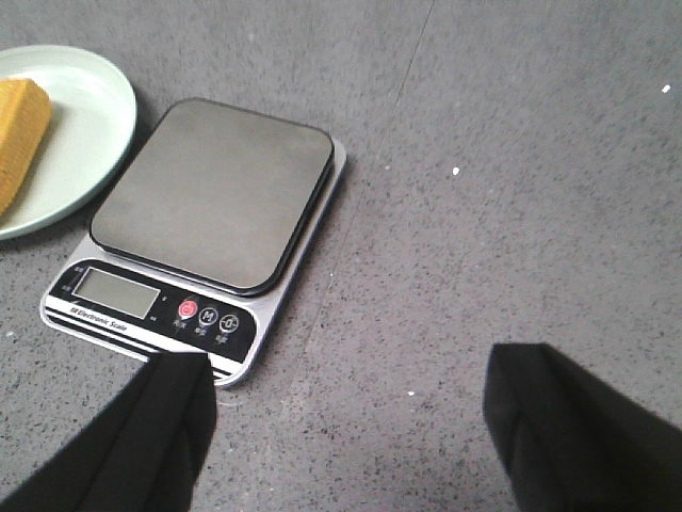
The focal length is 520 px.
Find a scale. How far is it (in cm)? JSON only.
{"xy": [188, 258], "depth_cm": 33.9}
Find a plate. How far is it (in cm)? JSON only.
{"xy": [83, 146], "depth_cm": 43.0}
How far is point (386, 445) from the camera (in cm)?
30.8
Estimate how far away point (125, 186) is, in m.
0.37
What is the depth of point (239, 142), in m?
0.39
